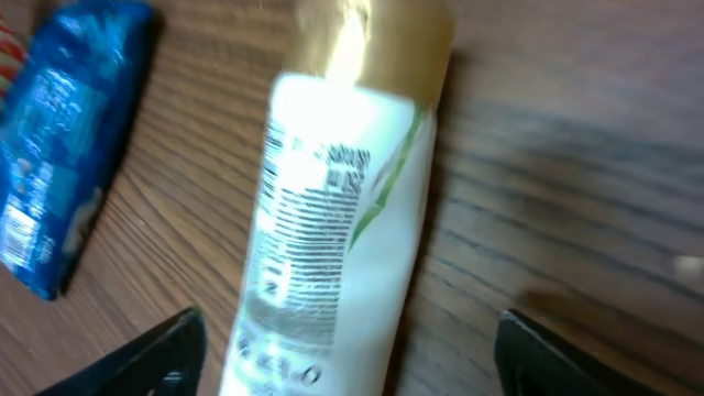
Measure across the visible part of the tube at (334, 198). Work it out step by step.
Actual span ≈ 4.9 cm
Opposite edges: (259, 185), (424, 214)
Apparent span = sqrt((424 - 259)^2 + (214 - 185)^2) = 168 px
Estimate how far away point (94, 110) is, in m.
0.180
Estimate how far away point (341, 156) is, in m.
0.091
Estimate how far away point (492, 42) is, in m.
0.114
